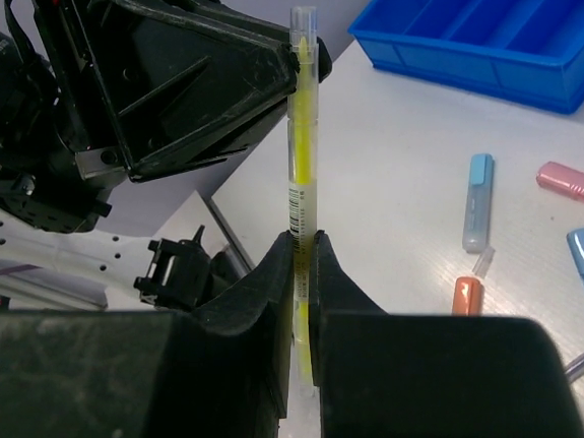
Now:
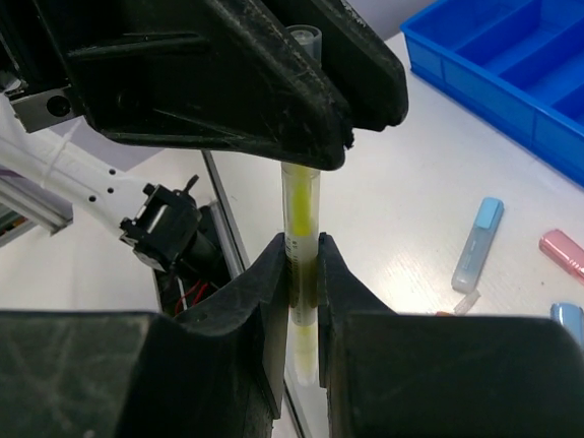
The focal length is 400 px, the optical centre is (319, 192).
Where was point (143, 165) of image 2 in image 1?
[157, 233]
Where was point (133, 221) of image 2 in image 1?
[147, 279]
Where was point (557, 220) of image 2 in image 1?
[547, 153]
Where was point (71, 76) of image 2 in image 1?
moved
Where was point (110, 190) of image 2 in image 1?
[117, 256]
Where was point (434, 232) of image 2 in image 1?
[434, 204]
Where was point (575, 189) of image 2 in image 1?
[556, 119]
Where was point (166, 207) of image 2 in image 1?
[174, 258]
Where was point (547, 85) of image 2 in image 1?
[502, 35]
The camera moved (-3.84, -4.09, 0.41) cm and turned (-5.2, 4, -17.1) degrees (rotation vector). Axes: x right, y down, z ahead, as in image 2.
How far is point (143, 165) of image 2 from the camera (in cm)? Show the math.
In image 1: (157, 233)
Lens distortion: small
Corrected for the turn = (157, 233) rotated by (5.2, -4, 17.1) degrees = (124, 143)
Parallax in y = 143 - 165 = -22 px
Pixels from centre = 143 - 192 = -49 px
Depth = (focal length · move down - pixels from centre · move ahead) / parallax = (400 · (-4.09) - (-49) · 0.41) / (-22) = (-1636 - (-20.09)) / (-22) = -1615.91 / (-22) = 73.5 cm
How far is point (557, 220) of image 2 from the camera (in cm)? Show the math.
In image 1: (547, 153)
Lens distortion: small
Corrected for the turn = (547, 153) rotated by (5.2, -4, 17.1) degrees = (519, 182)
Parallax in x = 519 - 557 = -38 px
Pixels from centre = 519 - 319 = 200 px
Depth = (focal length · move right - pixels from centre · move ahead) / parallax = (400 · (-3.84) - 200 · 0.41) / (-38) = (-1536 - 82) / (-38) = -1618 / (-38) = 42.6 cm
